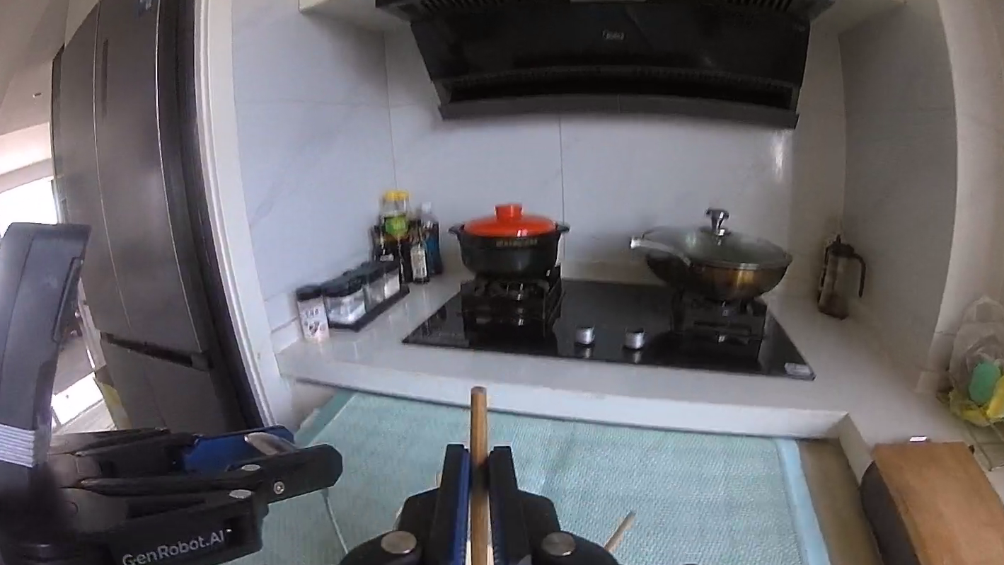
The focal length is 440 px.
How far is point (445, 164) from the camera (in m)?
1.137
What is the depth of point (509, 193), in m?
1.115
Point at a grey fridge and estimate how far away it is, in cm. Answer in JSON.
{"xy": [127, 175], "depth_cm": 72.9}
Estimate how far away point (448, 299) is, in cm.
102.2
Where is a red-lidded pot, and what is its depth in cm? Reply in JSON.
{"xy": [504, 246], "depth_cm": 82.1}
